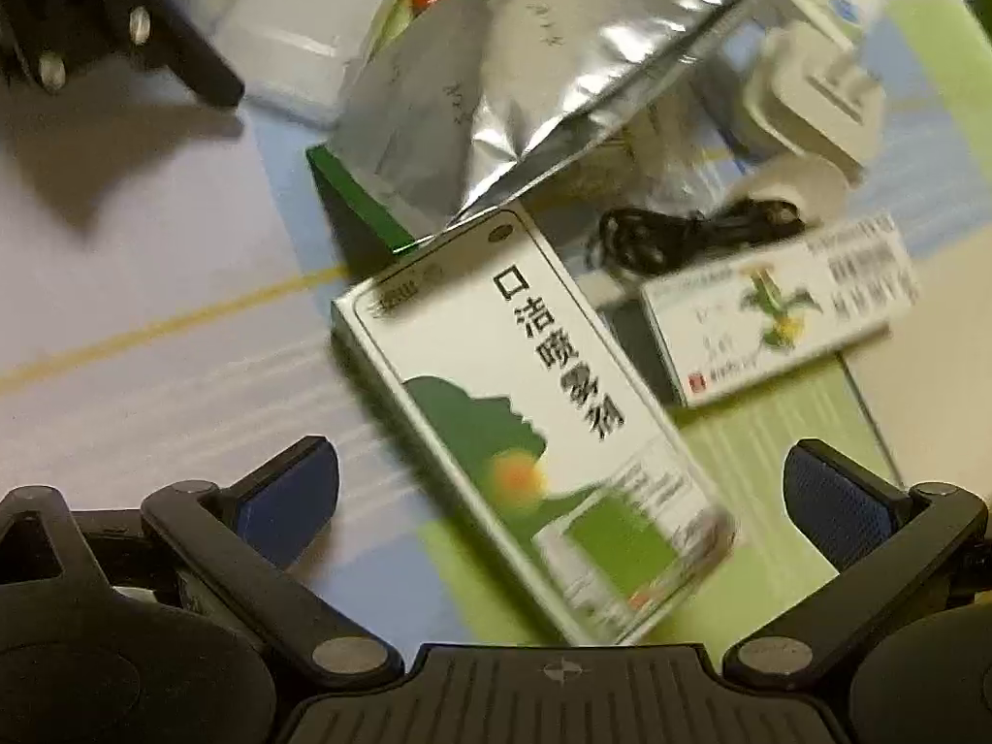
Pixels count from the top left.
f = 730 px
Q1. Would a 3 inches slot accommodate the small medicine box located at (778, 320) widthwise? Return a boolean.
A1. true

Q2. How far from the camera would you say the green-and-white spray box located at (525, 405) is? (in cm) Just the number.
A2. 18.7

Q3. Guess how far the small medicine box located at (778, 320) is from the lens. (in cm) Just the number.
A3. 24.2

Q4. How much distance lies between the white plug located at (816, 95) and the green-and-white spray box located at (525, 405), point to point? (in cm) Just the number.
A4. 19.5

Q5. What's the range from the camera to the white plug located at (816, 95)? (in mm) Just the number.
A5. 294

